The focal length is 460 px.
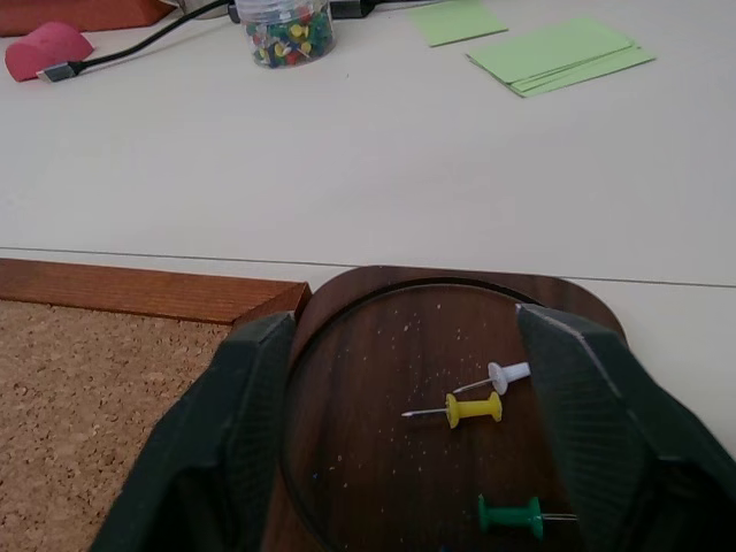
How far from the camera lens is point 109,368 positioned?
138mm

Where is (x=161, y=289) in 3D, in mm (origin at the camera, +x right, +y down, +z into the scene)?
(-70, 4, 156)

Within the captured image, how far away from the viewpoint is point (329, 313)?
14.1 cm

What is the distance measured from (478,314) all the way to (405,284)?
0.03 meters

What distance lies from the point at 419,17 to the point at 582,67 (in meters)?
0.15

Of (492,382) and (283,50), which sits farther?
(283,50)

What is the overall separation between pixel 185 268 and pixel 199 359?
0.185ft

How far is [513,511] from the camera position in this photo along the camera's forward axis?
0.10 meters

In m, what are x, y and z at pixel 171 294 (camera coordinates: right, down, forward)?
(-0.065, 0.006, 0.153)

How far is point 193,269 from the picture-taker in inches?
7.00

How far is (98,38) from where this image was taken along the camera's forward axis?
0.43 m

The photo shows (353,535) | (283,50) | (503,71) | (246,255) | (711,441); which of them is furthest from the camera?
(283,50)

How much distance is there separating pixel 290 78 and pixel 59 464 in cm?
25.9

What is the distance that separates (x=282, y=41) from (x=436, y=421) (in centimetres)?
28.0

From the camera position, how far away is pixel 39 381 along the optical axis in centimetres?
13.8

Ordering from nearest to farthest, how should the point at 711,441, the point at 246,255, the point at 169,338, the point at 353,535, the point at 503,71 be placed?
the point at 711,441
the point at 353,535
the point at 169,338
the point at 246,255
the point at 503,71

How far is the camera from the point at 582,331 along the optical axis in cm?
7.9

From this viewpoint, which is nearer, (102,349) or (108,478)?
(108,478)

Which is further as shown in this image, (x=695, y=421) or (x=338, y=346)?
(x=338, y=346)

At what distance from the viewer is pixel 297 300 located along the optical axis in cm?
14.3

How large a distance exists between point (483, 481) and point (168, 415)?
7.6cm

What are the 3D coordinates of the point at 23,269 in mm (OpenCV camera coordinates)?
(-134, -3, 176)

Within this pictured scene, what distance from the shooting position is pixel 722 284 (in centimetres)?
13.9
